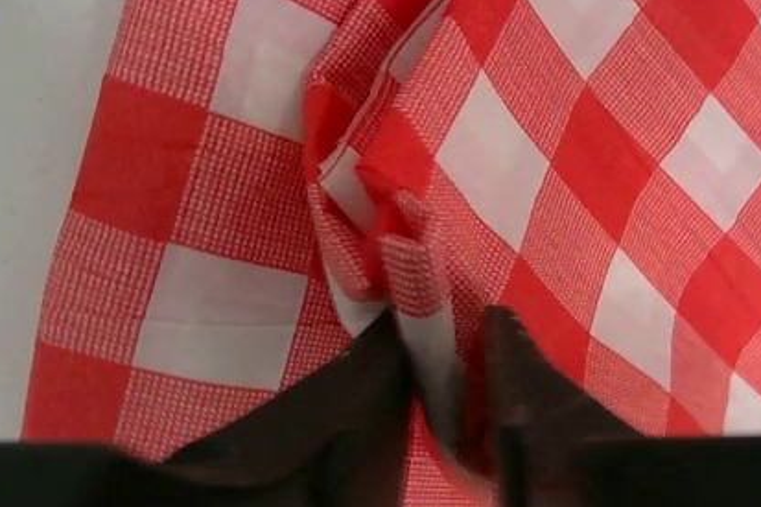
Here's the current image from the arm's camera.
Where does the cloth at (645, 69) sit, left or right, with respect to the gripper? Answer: right
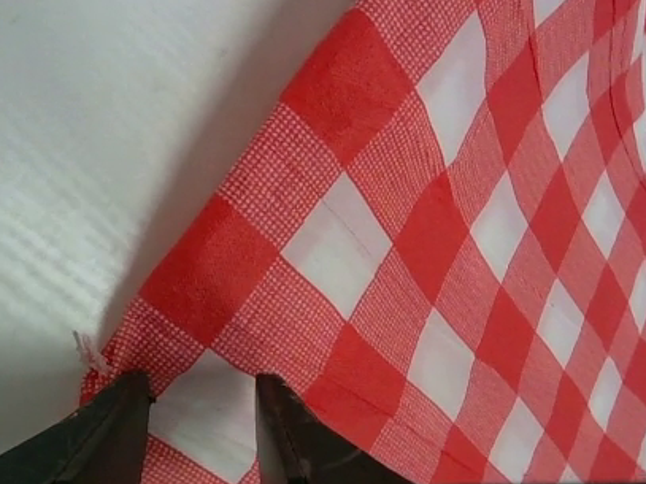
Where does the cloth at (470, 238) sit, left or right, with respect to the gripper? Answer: right
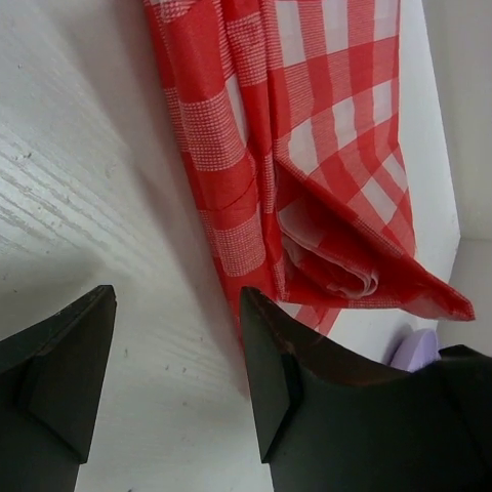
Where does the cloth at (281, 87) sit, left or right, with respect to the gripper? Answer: right
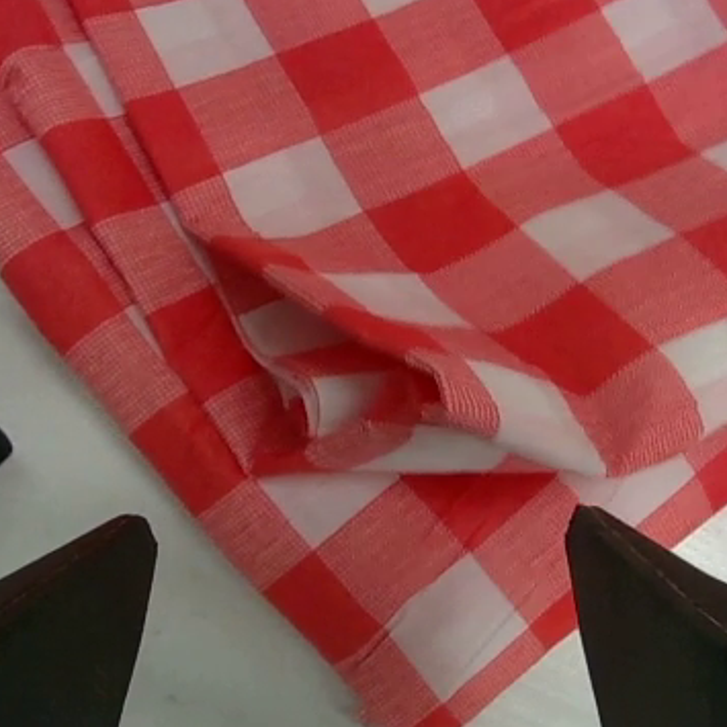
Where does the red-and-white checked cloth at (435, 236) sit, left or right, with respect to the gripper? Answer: right
